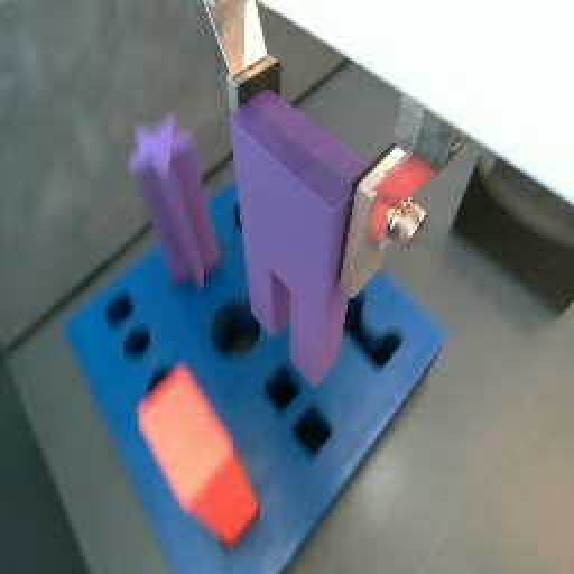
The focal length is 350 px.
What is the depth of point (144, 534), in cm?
27.1
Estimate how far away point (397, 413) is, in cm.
27.5
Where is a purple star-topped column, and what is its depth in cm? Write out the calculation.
Pixel: (164, 167)
Opposite edges: (149, 213), (205, 195)
Size in pixels = sqrt((205 - 149)^2 + (213 - 195)^2) = 59 px
Physical size ≈ 4.2 cm
Distance from the camera = focal length * physical size / size in pixels = 350 * 4.2 / 59 = 24.9 cm
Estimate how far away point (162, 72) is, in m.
0.405
